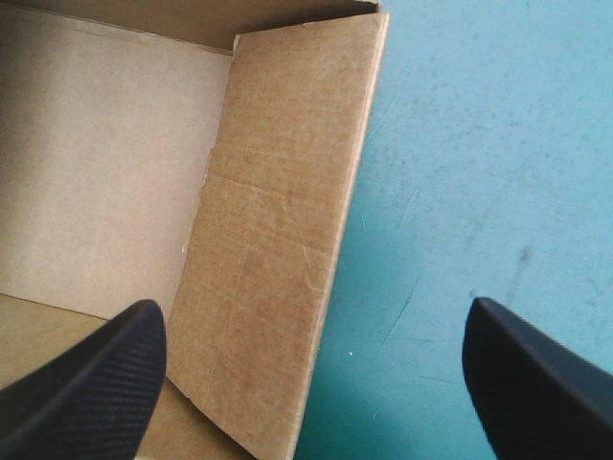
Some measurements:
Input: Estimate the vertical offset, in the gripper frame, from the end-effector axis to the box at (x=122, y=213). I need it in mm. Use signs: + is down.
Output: 33
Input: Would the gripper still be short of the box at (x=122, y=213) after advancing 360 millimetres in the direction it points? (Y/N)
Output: N
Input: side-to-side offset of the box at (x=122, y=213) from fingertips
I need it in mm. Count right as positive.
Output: -114
